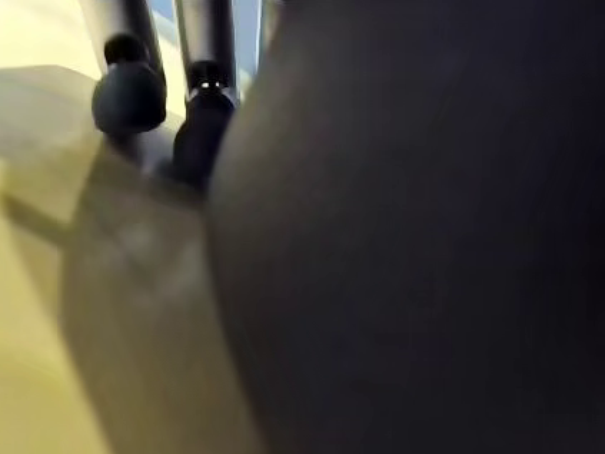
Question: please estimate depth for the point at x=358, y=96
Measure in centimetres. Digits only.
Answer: 6.0

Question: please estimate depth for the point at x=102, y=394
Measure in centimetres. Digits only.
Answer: 4.9

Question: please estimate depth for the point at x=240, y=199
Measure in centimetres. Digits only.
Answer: 8.8

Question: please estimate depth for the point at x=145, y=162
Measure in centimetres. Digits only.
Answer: 12.4

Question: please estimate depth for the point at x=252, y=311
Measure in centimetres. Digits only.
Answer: 7.6

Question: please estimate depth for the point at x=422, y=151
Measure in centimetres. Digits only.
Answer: 5.7

